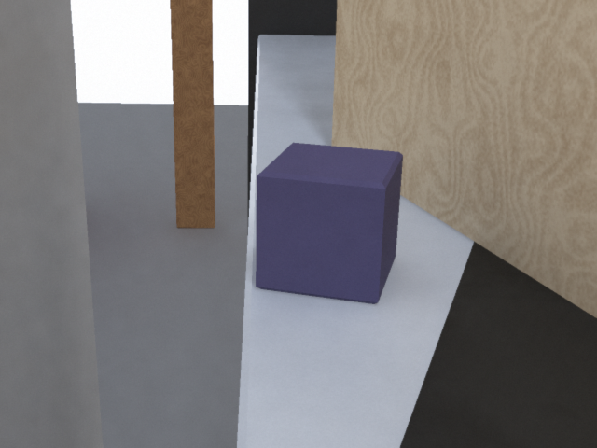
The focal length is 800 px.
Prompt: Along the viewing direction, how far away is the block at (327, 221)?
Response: 21.8 cm

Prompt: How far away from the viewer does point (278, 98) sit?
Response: 49.4 cm

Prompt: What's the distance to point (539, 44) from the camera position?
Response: 22.8 cm

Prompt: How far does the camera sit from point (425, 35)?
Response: 28.6 cm

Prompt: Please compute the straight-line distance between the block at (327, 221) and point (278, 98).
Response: 28.7 cm

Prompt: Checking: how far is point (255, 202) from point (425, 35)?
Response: 8.8 cm

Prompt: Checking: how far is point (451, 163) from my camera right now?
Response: 27.9 cm

